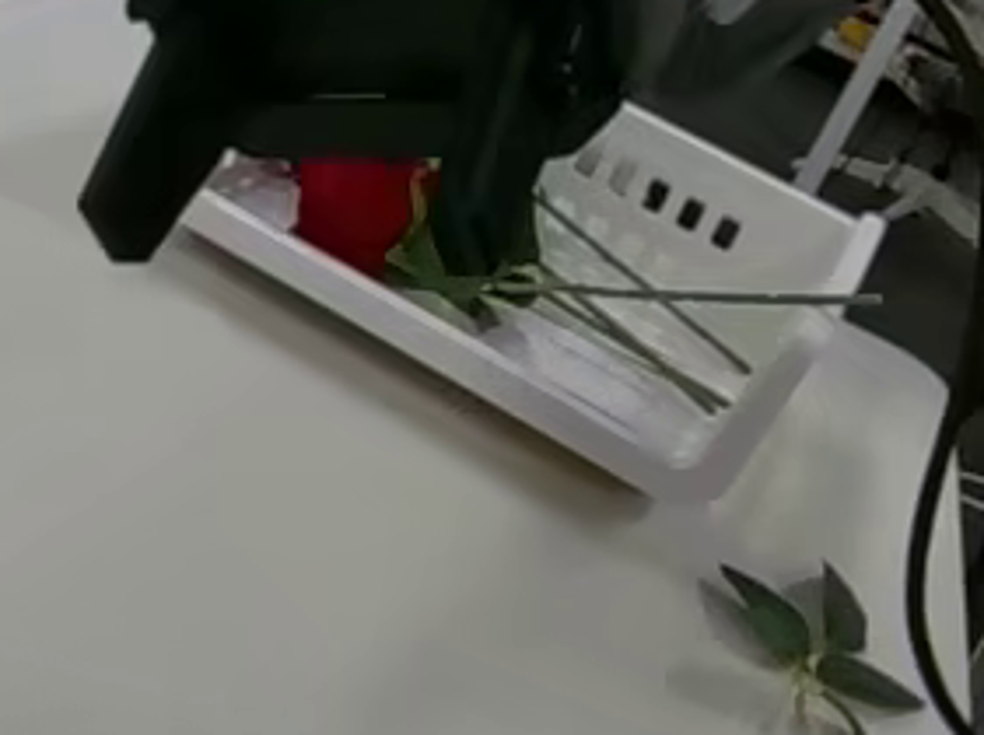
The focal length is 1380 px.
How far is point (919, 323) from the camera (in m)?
3.563
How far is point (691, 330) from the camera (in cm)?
86.3
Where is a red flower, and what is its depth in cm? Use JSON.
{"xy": [355, 211], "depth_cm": 72.1}
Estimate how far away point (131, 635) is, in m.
0.495
